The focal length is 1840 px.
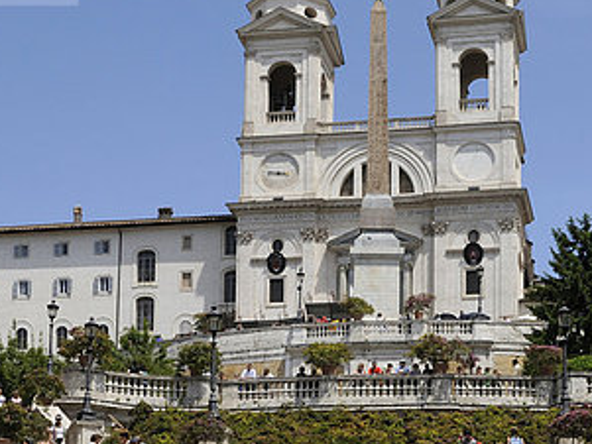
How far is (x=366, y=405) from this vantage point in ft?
170

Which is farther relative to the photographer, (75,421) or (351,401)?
(351,401)

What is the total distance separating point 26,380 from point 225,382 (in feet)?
19.7

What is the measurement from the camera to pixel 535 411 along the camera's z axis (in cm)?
5096

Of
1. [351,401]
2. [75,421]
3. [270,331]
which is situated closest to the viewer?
[75,421]

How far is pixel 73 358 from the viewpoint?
70.2 m

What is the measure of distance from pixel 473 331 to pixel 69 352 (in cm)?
1570

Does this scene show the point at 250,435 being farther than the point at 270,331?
No

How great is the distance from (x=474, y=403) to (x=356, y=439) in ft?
22.0

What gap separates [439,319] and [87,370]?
27.5m

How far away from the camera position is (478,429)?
49333mm

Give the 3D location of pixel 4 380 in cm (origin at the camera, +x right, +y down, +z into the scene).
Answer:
(-1118, 609, 7095)

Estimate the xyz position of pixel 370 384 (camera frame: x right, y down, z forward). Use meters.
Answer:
(2.13, 4.63, 52.20)

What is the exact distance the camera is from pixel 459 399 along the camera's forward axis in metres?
51.6

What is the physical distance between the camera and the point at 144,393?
53677 millimetres

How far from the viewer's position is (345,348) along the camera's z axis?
61.9 meters

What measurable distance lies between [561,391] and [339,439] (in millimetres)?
8040

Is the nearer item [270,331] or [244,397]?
[244,397]

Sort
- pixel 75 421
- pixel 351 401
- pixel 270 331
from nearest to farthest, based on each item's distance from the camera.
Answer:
1. pixel 75 421
2. pixel 351 401
3. pixel 270 331

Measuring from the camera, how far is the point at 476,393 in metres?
51.8

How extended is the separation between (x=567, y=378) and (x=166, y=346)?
32558 millimetres

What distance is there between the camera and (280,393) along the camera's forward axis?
5248 cm

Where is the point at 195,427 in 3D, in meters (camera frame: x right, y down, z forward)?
(-2.26, 4.63, 41.36)
